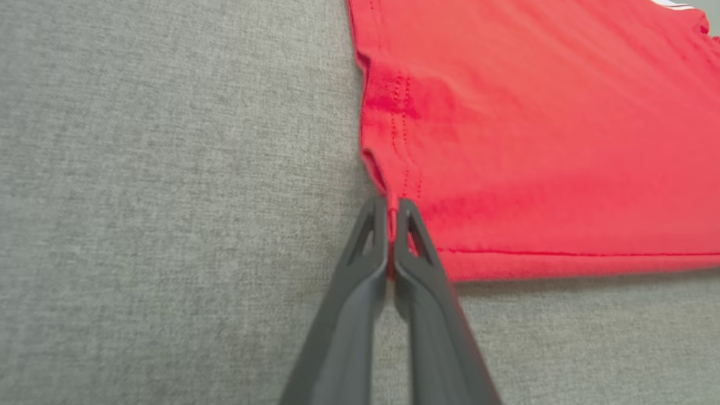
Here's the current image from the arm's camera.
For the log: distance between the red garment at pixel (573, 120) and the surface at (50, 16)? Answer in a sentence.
As the crow flies, the red garment at pixel (573, 120) to the surface at (50, 16) is 23.1 cm.
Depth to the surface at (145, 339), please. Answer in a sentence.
From the viewpoint of this photo, the surface at (145, 339) is 9.9 cm away.
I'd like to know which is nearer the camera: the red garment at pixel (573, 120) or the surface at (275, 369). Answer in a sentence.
Between the surface at (275, 369) and the red garment at pixel (573, 120), the nearer to the camera turns out to be the surface at (275, 369).
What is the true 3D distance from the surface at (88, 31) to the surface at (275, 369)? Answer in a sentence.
The Euclidean distance from the surface at (88, 31) to the surface at (275, 369) measures 13.0 cm.
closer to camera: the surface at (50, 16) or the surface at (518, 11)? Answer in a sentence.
Between the surface at (50, 16) and the surface at (518, 11), the one more in the foreground is the surface at (50, 16).
